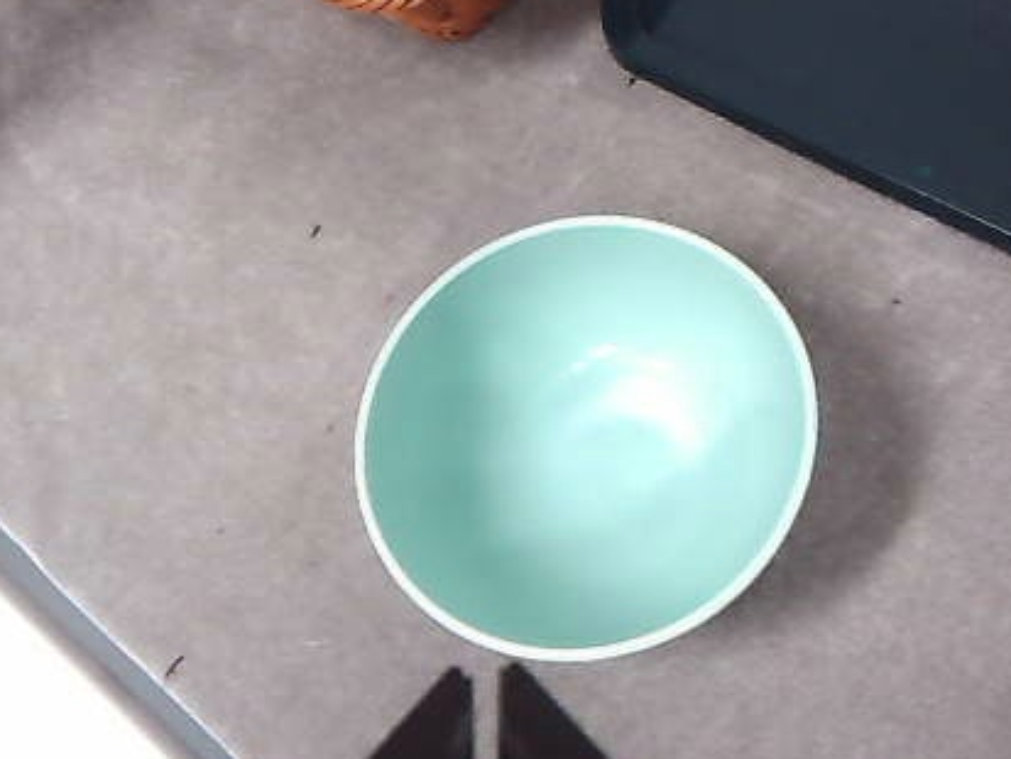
1. Does a 63 mm opening suffice to grasp the teal bowl across its width?
nope
2. What is the true 3D distance from the teal bowl seen at (591, 437) to the tray seen at (975, 47), in mm? A rough figure will do.
164 mm
3. Estimate the distance from the camera to the teal bowl. (Unit: mm) A rough figure will do.
337 mm
